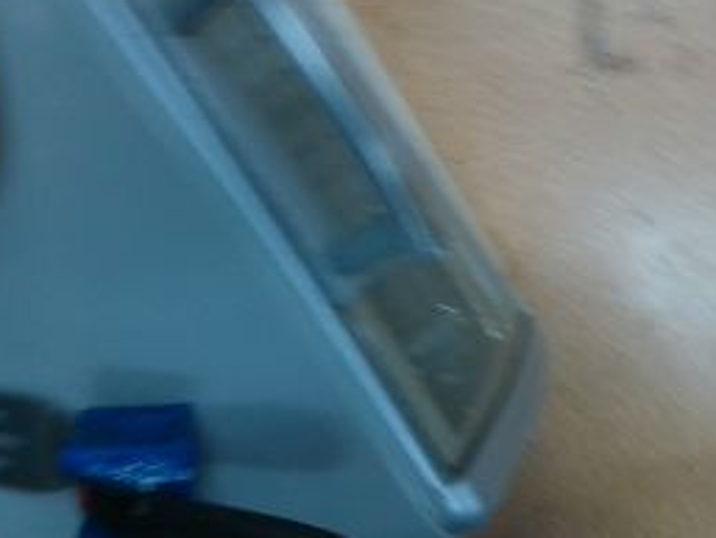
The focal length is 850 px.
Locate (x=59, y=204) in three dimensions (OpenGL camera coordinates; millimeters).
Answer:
(-110, 24, -314)

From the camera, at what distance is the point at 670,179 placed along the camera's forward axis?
1.667ft

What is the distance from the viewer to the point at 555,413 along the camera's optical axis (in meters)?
0.555

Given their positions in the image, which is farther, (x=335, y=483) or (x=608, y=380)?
(x=608, y=380)

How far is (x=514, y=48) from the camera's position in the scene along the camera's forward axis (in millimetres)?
507

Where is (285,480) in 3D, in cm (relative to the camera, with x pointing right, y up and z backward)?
(-2.7, -8.0, -32.5)

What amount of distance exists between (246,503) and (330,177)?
0.427 feet

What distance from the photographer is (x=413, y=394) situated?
1.056 feet

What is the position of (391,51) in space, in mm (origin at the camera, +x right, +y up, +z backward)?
(21, 133, -521)

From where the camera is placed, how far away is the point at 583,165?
1.692 ft

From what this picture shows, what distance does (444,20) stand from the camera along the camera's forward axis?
0.511m

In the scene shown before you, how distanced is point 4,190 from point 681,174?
37.5 cm

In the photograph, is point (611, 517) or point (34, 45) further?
point (611, 517)

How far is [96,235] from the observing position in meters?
0.315

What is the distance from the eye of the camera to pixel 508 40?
50.7 cm

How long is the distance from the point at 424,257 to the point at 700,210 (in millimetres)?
287

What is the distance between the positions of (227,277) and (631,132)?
299 mm

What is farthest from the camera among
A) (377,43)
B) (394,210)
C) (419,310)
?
(377,43)

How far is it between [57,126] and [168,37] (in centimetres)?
5.2

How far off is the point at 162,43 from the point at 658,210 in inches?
13.04

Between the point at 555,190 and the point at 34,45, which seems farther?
the point at 555,190

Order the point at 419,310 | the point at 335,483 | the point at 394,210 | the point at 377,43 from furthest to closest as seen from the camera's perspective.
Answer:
the point at 377,43, the point at 419,310, the point at 335,483, the point at 394,210

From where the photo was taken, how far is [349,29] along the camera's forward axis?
46.2cm
